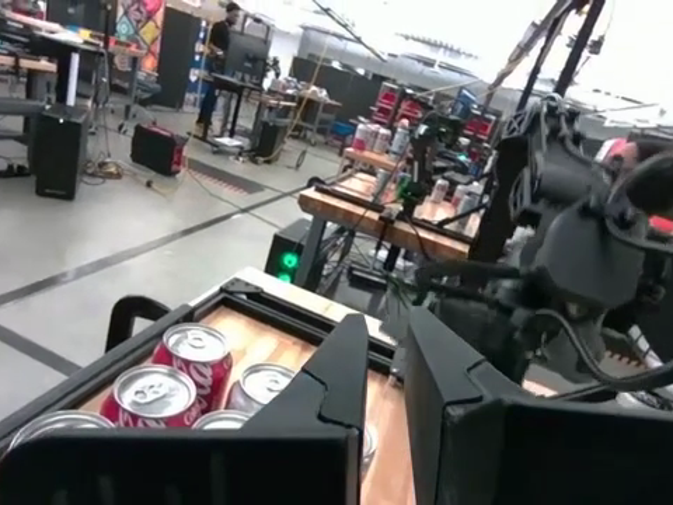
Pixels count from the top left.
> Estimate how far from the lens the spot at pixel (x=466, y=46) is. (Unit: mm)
Around 4940 mm
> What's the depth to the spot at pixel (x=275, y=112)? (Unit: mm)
Around 5874 mm
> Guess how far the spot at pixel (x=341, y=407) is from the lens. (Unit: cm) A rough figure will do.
Around 6 cm
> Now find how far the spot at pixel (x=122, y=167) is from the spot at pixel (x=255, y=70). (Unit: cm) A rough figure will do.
Around 201 cm
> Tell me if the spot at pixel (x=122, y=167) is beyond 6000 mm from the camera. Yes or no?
No
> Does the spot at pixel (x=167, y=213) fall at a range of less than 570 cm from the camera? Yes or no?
Yes
